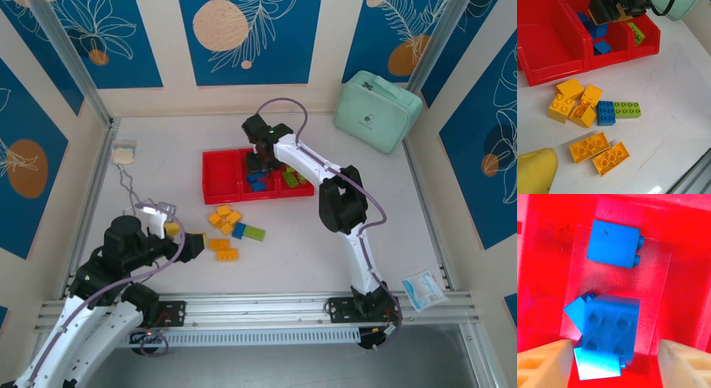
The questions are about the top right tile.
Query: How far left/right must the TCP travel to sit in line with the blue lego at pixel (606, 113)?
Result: left by 2 in
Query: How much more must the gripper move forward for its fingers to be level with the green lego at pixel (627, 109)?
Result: 9 in
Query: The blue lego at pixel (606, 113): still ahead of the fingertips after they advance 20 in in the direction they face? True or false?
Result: false
